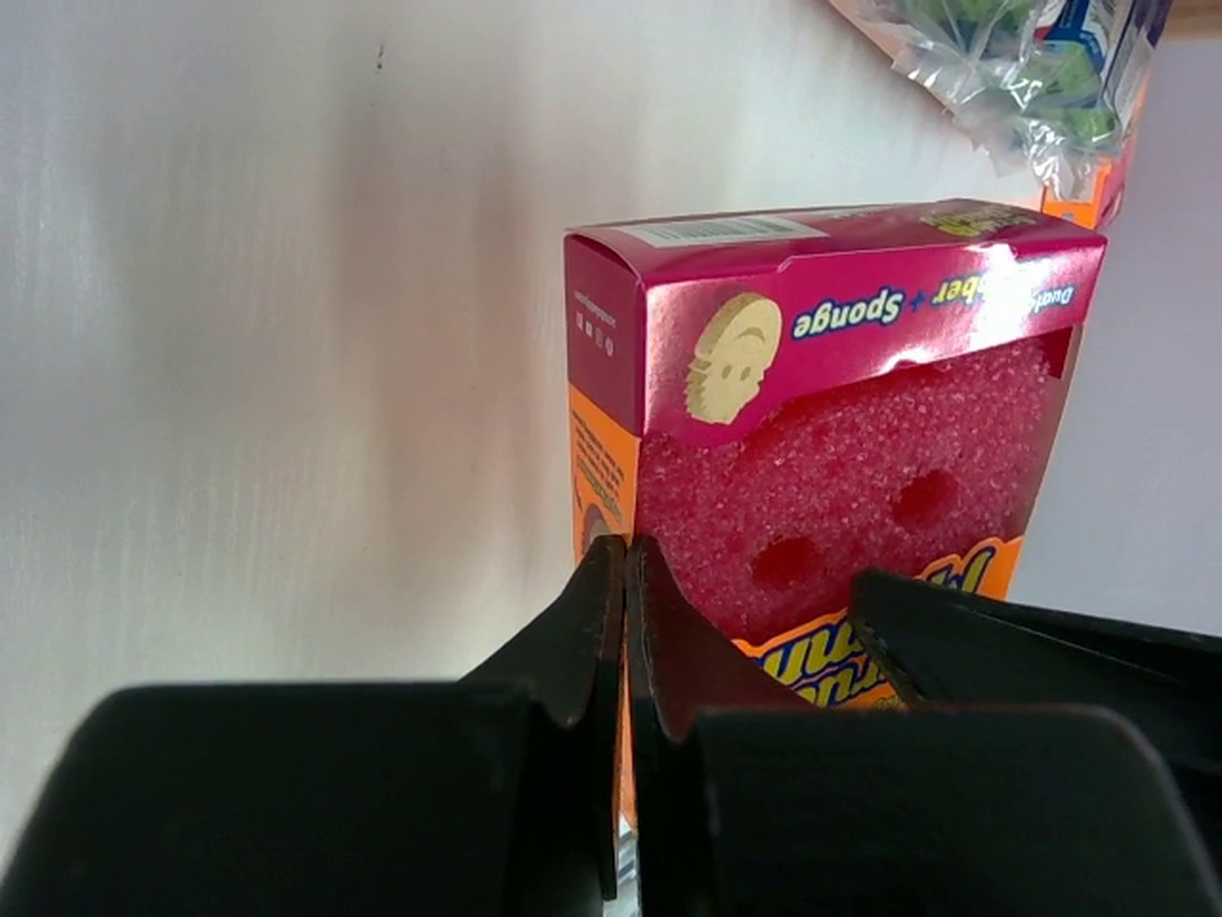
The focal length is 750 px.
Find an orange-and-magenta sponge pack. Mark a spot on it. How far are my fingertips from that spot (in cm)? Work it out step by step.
Where the fingertips would meet: pixel (625, 556), depth ≈ 14.9 cm
Orange-and-magenta sponge pack: pixel (816, 396), depth ≈ 13.3 cm
Ahead = object depth − fingertip depth = 13.3 − 14.9 = -1.6 cm
Right of the fingertips ≈ 3.4 cm
Down from the fingertips ≈ -3.0 cm
Straight-line distance = √(ahead² + right² + down²) = √((-1.6)² + 3.4² + (-3.0)²) = 4.8 cm
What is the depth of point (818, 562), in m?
0.152
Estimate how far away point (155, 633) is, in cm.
17.8
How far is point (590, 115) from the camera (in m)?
0.231
